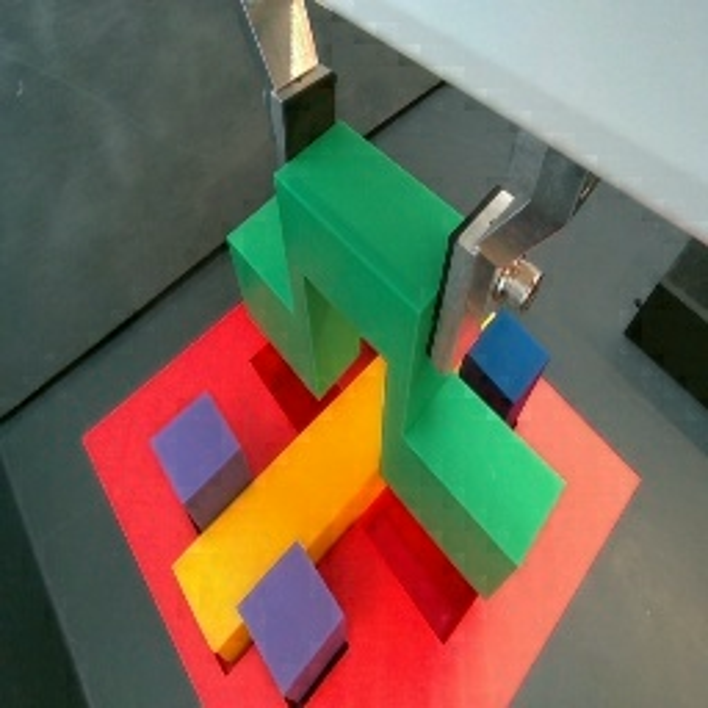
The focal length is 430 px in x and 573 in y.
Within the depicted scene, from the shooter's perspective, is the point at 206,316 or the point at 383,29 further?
the point at 206,316

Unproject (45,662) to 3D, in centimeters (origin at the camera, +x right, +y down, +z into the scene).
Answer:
(-16.7, 12.7, 23.9)

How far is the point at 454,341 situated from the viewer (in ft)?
0.418

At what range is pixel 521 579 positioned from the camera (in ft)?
0.726

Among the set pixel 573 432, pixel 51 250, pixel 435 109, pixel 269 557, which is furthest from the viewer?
pixel 435 109

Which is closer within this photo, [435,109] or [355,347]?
[355,347]

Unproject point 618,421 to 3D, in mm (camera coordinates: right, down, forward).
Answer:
(201, 36, 317)

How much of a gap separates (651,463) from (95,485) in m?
0.390

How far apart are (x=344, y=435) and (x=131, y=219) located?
23.6 cm

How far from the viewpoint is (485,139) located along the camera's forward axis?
450 mm

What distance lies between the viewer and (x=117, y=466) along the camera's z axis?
0.807 feet

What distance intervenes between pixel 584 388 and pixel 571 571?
0.141 meters

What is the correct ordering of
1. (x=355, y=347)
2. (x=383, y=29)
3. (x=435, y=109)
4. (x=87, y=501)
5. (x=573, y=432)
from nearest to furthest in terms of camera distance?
(x=383, y=29)
(x=355, y=347)
(x=573, y=432)
(x=87, y=501)
(x=435, y=109)

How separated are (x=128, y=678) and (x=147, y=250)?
23.3 cm

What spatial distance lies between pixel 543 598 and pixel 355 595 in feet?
0.312

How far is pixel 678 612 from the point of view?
0.264 meters

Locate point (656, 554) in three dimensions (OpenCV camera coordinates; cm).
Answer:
(20.2, 9.6, 27.8)

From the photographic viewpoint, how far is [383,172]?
148 millimetres

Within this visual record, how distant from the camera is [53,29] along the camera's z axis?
0.306 metres

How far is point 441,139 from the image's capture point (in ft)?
1.476

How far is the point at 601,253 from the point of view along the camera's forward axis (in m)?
0.385

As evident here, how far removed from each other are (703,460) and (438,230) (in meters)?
0.293

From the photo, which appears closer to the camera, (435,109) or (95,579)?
(95,579)
